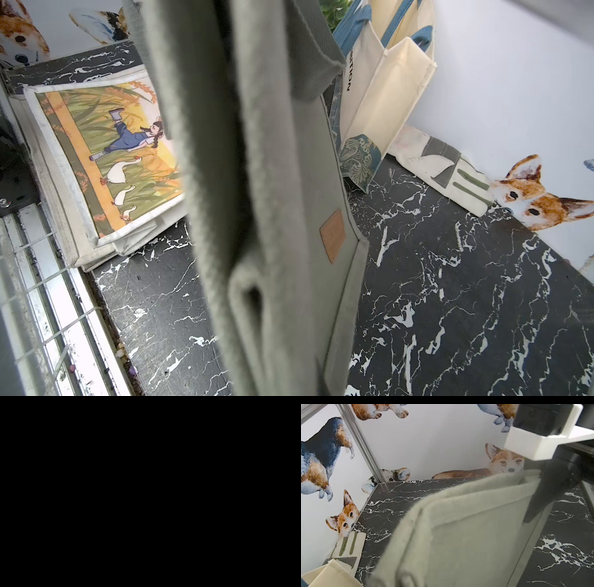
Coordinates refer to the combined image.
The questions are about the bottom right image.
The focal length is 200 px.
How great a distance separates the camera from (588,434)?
22.7 cm

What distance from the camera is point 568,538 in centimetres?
55.3

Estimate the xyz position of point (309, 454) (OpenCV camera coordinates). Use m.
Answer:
(-0.447, -0.121, 0.567)

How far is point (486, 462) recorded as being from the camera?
0.790m

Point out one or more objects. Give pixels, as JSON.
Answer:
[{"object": "bag", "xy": [457, 542]}]

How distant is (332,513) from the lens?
661mm

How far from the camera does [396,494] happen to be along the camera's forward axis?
0.804m

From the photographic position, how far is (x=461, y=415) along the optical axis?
2.231 ft

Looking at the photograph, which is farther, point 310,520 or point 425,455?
point 425,455

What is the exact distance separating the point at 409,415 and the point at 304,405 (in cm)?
35.4

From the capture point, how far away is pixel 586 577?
0.492m

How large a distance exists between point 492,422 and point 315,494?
2.052 ft

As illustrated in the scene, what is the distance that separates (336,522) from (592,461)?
28.04 inches

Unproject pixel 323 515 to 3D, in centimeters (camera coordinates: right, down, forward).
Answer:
(-42.0, 6.7, 62.5)

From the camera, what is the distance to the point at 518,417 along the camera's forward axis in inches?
7.25

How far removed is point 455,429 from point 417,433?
0.145 metres

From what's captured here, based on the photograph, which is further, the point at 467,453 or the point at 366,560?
the point at 467,453
